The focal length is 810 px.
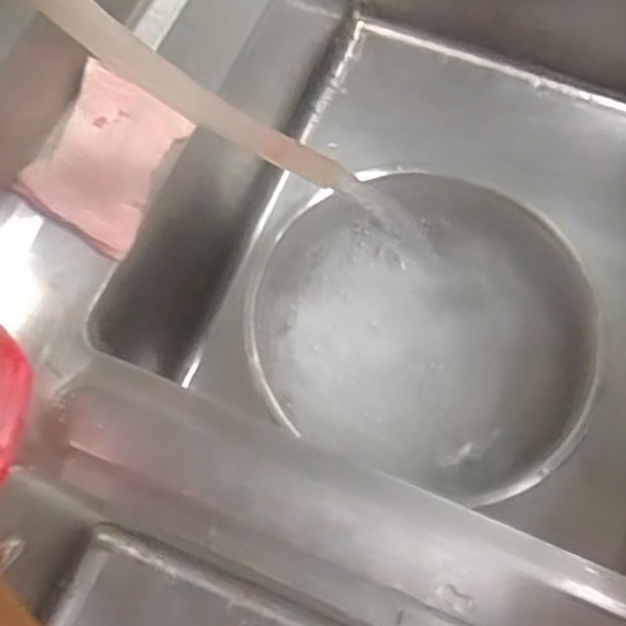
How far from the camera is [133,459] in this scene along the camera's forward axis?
1.473ft

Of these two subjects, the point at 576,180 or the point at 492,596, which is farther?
the point at 576,180

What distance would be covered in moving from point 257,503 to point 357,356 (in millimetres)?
254

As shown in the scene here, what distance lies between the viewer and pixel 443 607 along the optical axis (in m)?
0.430

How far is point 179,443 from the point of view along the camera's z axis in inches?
17.77

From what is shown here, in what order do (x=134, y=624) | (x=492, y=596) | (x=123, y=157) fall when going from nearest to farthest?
(x=492, y=596), (x=123, y=157), (x=134, y=624)

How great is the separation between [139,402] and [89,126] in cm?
18.1

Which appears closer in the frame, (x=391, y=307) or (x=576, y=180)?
(x=391, y=307)

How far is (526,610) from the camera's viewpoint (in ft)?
1.403

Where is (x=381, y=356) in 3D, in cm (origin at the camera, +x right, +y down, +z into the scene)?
(5.7, 3.3, 68.2)

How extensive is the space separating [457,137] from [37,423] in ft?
1.794

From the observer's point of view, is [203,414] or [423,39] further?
[423,39]

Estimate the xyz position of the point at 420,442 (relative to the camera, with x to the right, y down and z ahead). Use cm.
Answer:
(8.5, 9.9, 66.1)

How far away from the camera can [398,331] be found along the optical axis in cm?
68.9

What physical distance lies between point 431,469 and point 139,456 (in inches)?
11.02

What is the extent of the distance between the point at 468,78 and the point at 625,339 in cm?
31.1

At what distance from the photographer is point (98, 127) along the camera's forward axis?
1.665 ft

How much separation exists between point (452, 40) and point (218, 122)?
511 mm

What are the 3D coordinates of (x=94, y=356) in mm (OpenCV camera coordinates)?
(-125, 23, 467)

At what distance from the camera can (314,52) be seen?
842 millimetres

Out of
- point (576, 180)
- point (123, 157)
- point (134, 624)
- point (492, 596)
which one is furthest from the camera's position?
point (576, 180)

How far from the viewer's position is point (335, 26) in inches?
33.67

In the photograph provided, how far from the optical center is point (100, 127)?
1.665 ft
